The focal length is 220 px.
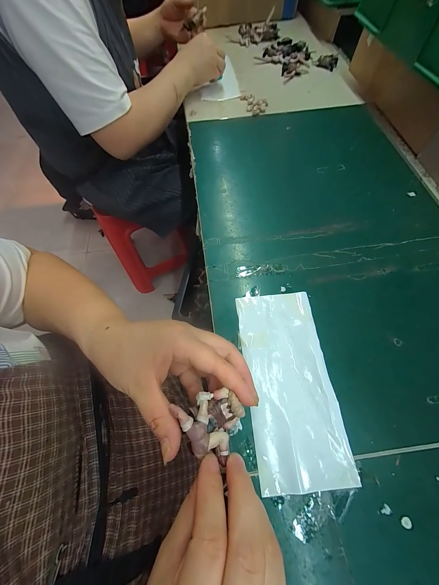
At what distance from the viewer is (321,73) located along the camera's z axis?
0.567m

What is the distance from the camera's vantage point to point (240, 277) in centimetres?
32.5

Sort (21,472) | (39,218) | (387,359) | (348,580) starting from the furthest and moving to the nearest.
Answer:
(39,218)
(387,359)
(348,580)
(21,472)

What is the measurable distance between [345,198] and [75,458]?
0.514 meters

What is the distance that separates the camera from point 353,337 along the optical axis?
0.283 m

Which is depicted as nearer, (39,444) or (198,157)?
(39,444)

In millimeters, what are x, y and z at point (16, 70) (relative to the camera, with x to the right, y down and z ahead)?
(-341, -371, 373)

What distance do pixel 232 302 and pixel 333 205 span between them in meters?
0.251

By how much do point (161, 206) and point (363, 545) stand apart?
73.6 centimetres

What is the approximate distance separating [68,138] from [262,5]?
0.762 m

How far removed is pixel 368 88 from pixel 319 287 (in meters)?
0.543

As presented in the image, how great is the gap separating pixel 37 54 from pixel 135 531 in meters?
0.665

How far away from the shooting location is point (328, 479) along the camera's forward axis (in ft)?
0.726

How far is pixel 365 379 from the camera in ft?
0.867

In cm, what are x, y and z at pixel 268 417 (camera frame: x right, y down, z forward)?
(5.4, 13.9, 24.4)

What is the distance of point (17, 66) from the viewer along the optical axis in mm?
368

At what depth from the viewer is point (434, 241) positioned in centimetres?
34.4

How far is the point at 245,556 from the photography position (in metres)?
0.101

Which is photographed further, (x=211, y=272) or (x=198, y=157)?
(x=198, y=157)

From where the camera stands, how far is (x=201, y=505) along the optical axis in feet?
0.396

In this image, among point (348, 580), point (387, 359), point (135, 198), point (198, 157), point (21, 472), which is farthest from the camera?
point (135, 198)

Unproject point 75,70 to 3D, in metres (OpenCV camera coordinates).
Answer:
(-0.227, -0.349, 0.352)

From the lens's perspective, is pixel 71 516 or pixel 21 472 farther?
pixel 71 516
